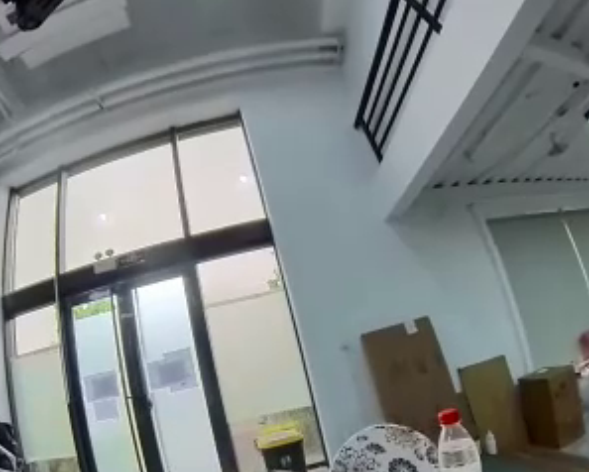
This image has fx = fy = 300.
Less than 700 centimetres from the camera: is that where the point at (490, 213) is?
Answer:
Yep.
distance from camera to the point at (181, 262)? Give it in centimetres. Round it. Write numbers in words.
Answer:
Three hundred ten centimetres.
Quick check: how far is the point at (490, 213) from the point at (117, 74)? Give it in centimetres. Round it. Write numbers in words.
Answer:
Four hundred fifty-eight centimetres.
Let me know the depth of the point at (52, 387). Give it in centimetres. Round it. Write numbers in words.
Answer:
Two hundred forty-four centimetres.
